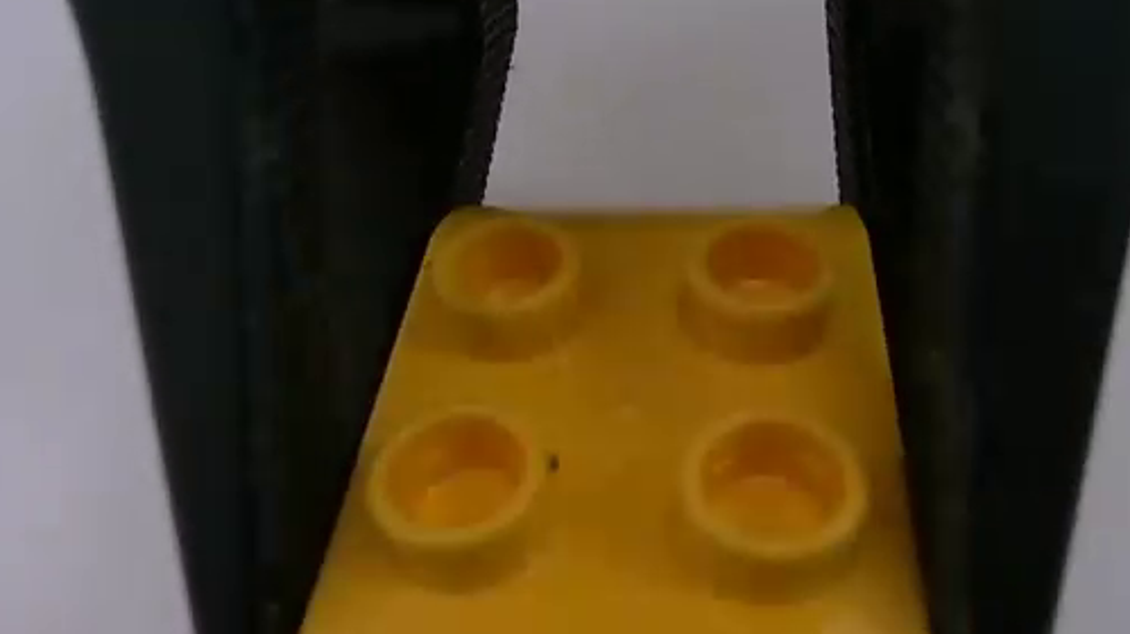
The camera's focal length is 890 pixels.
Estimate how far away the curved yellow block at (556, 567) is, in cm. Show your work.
Actual size ~ 3.3 cm
Opposite edges: (324, 567), (916, 567)
Size in the image = 916 - 324 = 592 px
Depth = focal length * actual size / size in the image = 890 * 3.3 / 592 = 5.0 cm
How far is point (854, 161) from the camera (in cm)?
8.7
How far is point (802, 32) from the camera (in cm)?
20.2
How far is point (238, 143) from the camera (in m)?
0.044
